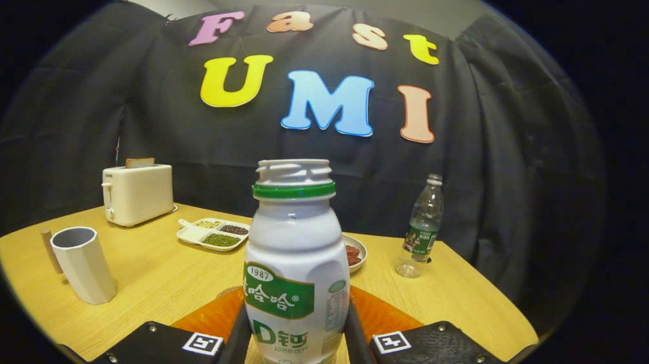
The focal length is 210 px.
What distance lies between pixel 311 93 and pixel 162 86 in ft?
2.511

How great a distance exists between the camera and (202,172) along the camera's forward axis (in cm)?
75.3

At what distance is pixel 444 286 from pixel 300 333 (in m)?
0.371

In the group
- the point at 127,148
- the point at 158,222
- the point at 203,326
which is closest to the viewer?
the point at 203,326

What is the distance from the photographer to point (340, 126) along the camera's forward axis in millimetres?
770

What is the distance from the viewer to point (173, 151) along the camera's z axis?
747 mm

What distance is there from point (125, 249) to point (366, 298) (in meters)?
0.450

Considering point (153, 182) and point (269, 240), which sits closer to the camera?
point (269, 240)

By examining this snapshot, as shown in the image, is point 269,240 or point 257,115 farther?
point 257,115

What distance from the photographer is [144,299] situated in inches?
6.15

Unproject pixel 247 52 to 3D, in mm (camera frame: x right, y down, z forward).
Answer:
(-321, -699, 749)

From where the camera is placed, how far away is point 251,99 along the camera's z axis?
2.471 ft

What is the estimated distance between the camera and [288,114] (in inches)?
29.87

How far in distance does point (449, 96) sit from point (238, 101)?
0.921 meters

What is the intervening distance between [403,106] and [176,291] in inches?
37.30

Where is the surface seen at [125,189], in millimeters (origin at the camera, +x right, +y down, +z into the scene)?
(-479, 4, 350)

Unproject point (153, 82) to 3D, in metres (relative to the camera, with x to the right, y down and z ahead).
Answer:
(-0.874, -0.663, 0.731)

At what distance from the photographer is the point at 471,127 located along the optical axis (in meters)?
0.759

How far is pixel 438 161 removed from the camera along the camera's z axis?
0.786 metres

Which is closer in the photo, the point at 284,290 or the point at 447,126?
the point at 284,290

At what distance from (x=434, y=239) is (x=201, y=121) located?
3.006 ft

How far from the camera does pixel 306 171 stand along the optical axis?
0.296 feet

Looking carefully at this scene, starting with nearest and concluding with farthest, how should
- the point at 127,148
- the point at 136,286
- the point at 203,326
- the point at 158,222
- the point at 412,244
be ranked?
the point at 203,326, the point at 136,286, the point at 412,244, the point at 158,222, the point at 127,148
